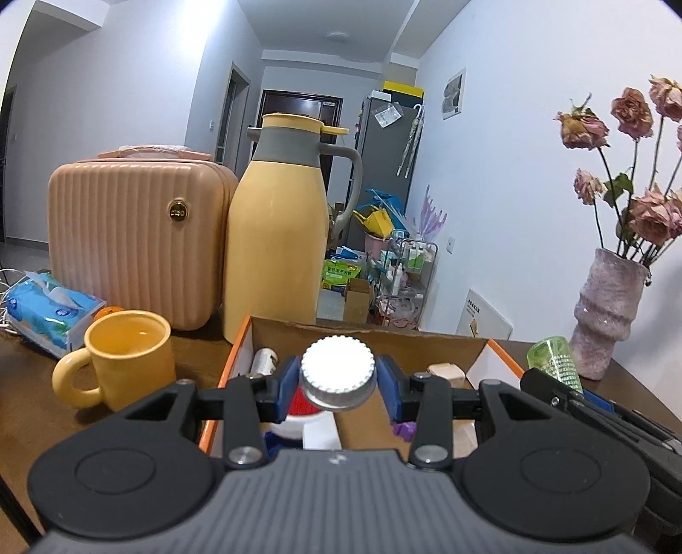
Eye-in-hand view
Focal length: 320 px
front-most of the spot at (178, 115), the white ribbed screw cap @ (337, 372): white ribbed screw cap @ (337, 372)
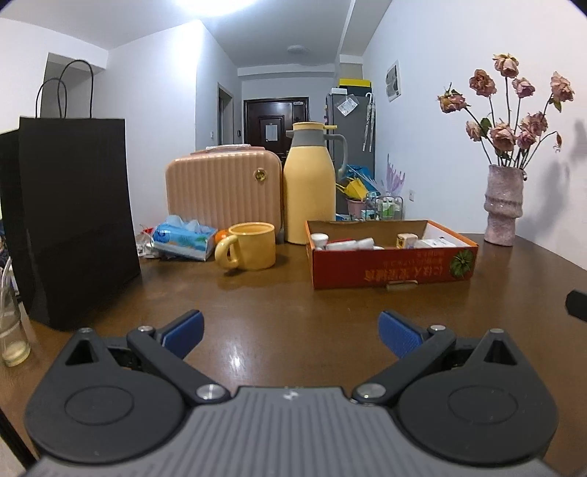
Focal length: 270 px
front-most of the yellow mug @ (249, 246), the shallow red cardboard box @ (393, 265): shallow red cardboard box
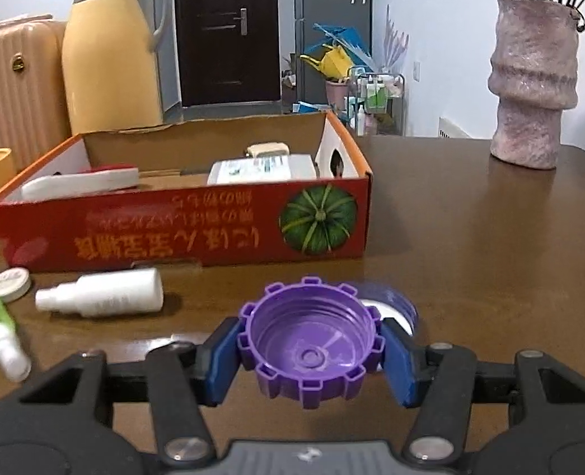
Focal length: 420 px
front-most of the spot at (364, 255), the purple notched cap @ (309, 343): purple notched cap @ (309, 343)
